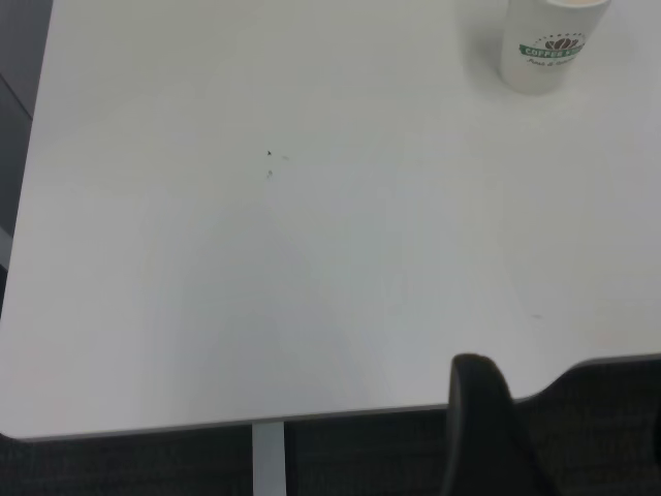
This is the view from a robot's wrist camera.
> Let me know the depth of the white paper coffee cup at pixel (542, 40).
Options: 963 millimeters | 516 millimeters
516 millimeters
